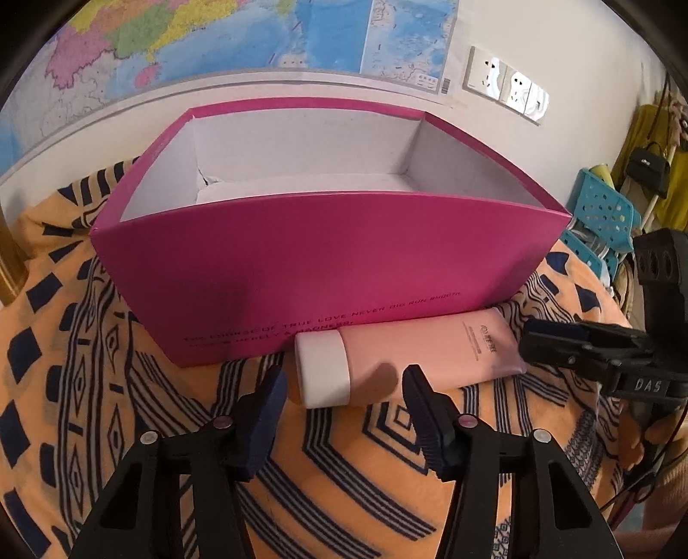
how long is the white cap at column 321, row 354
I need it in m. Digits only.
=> 0.040
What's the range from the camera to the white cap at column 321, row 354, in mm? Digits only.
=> 129
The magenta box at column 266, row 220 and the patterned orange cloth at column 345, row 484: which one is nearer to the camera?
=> magenta box
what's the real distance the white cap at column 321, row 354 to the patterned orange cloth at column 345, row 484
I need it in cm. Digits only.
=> 7.0
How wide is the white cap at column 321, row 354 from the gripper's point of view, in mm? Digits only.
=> 25
